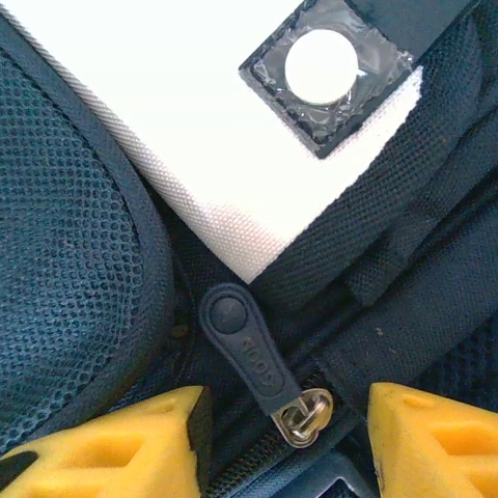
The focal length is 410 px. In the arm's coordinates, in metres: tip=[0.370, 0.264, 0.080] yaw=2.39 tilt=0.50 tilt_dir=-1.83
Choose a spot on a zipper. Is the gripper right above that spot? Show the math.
Zipper: at (231, 319)
Going straight down, the gripper lands at: (289, 403)
Error right in the picture: about -0.010 m
Error up in the picture: about 0.021 m
Picture right, in the arm's axes = (cos(yaw), sin(yaw)) = (cos(2.39), sin(2.39)) = (-0.731, 0.683)
Picture up, in the arm's axes = (-sin(yaw), cos(yaw)) = (-0.683, -0.731)
Move = error right * picture right + error up * picture up = -0.010 * (-0.731, 0.683) + 0.021 * (-0.683, -0.731) = (-0.007, -0.022) m
Goal = tip + move = (0.370, 0.264) + (-0.007, -0.022) = (0.363, 0.242) m
Length of the move = sqrt((-0.007)^2 + (-0.022)^2) = 0.023 m
Lined up (within 0.02 m)? 0.023 >= 0.02, so no
